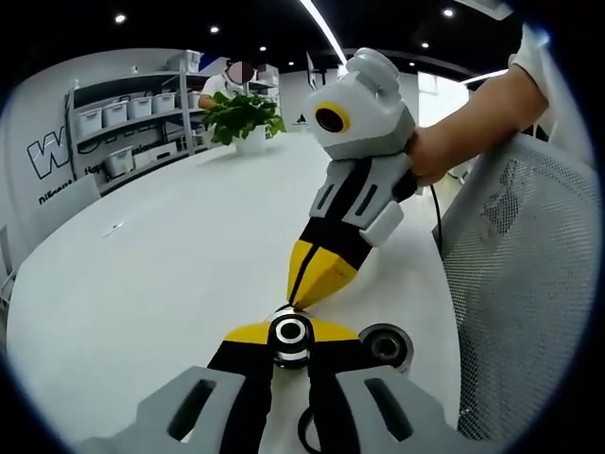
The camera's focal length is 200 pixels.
Q: The small silver metal wheel seen at <289, 340> — depth? (Unit: centimeters) Tell me briefly.
A: Roughly 11.3 cm from the viewpoint.
Q: Could you estimate how far pixel <376, 209> is from the camera? (Unit: centimeters) Tell me briefly.
A: Maybe 12.0 cm.
Q: Estimate the real-world distance between pixel <376, 209> and the small silver metal wheel seen at <289, 340>. (Unit: centimeters) Tell me briefly.
A: I get 10.0 cm.
Q: Using depth, how far is pixel <342, 91> from pixel <255, 138>? (Unit: centimeters) Tell me briefly.
A: About 75.1 cm, straight-line.
Q: Please report the distance between the lens and pixel <255, 138>. (Unit: centimeters) Tell me briefly.
A: That's 76.5 cm.
Q: Pixel <342, 91> and pixel <446, 159>: which of them is farther from the lens? Tell me briefly.
A: The farther one is pixel <446, 159>.
Q: Which of the two, pixel <188, 128> or pixel <255, 172>, is further from the camera? Tell me briefly.
A: Pixel <188, 128> lies farther out.
Q: distance from camera to pixel <387, 285>? (Unit: centimeters) Tell me briefly.
A: 17.2 cm, roughly.
